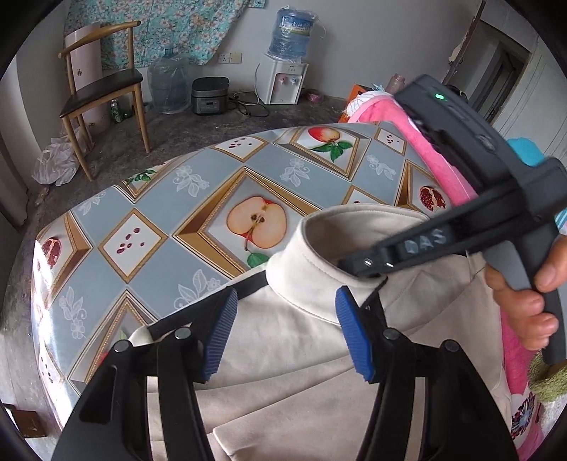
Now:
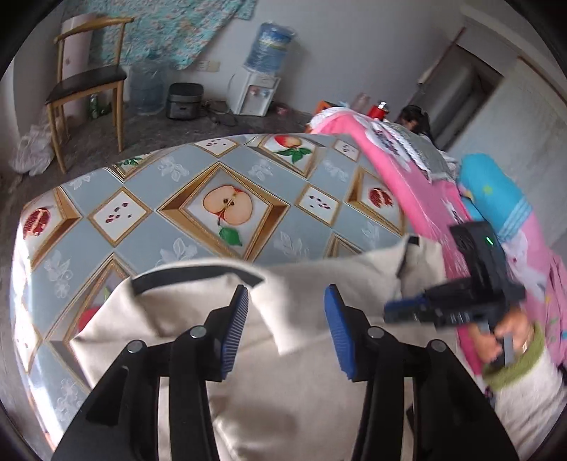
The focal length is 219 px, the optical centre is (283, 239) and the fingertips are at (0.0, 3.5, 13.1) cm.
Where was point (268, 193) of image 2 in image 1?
[305, 202]
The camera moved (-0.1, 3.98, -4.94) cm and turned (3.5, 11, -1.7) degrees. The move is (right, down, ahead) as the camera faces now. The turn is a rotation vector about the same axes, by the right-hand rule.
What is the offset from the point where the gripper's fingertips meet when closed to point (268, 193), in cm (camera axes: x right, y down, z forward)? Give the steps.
In image 1: (305, 202)
Lens distortion: small
Without the rotation = (305, 202) rotated by (-3.5, -11, 1.7) degrees = (264, 216)
Parallax in y = 216 - 193 = 23 px
Pixels from centre = 216 - 239 = -23 px
Depth = (focal length · move down - pixels from centre · move ahead) / parallax = (219 · 3.98 - (-23) · (-4.94)) / 23 = (871.62 - 113.62) / 23 = 758 / 23 = 33.0 cm
Right of the camera ≈ -2.4 cm
Down from the camera ≈ -7.1 cm
Offset = (right, down, depth) - fingertips = (-2.4, -7.1, 33.0) - (0.0, 3.5, 13.1) = (-2.4, -10.6, 19.9) cm
Is that point where the fingertips would close? no
